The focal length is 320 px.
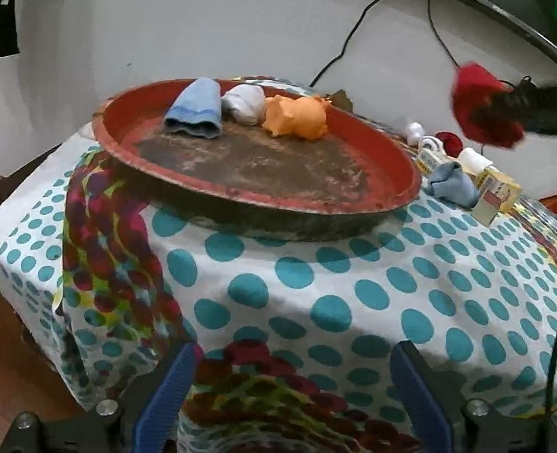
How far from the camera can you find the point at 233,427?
29.3 centimetres

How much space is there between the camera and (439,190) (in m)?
0.343

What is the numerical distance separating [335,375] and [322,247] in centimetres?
9.4

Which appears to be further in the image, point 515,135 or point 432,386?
point 515,135

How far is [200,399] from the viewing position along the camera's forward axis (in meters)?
0.235

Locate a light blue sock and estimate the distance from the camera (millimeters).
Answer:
(453, 182), 333 millimeters

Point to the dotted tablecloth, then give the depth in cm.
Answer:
(348, 282), 19.3 cm

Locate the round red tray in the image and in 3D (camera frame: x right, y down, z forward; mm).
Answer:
(246, 205), at (-18, -11, 172)

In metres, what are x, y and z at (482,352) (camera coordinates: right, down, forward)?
(0.138, 0.083, 0.167)

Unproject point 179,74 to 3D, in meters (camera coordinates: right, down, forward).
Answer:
(-0.229, -0.354, 0.642)

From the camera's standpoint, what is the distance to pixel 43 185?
1.421ft

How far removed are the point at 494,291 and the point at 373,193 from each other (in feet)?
0.505

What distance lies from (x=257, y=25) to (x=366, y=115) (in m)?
0.296

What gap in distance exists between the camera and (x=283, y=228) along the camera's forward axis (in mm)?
201

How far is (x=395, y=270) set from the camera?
215mm

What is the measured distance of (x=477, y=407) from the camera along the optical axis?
0.203 ft

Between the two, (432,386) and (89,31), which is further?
(89,31)

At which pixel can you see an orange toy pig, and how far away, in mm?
(297, 116), 351 mm

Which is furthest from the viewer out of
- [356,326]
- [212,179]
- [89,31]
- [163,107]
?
[89,31]

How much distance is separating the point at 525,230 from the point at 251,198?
0.447m

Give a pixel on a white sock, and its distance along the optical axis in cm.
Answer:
(246, 103), 36.2 cm

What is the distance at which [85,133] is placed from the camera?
23.43 inches
